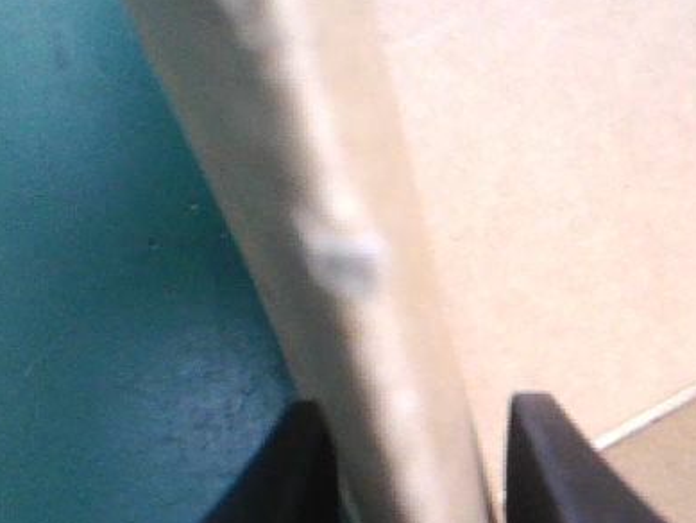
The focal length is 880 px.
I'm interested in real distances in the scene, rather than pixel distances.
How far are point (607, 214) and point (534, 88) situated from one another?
41mm

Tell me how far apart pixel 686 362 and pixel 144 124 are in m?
0.164

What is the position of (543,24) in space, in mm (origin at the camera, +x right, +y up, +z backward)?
(51, 62, -225)

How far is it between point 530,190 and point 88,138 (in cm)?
11.3

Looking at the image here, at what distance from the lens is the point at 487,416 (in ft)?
0.797

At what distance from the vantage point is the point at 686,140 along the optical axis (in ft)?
0.790

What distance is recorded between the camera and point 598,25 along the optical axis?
22.8 centimetres

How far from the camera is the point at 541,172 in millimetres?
234

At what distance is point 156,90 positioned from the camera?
22.3 cm

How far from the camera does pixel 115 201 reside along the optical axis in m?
0.224

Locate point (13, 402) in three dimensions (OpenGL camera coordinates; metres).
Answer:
(-0.081, -0.034, -0.225)

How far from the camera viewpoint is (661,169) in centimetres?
24.1

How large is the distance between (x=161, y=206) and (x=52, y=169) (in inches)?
1.05

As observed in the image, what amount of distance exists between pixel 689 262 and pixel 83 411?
0.168m

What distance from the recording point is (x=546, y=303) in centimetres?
24.1

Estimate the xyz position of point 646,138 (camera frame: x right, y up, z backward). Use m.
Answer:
(0.082, 0.034, -0.238)

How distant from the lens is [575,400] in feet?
0.813

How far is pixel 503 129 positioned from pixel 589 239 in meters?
0.040
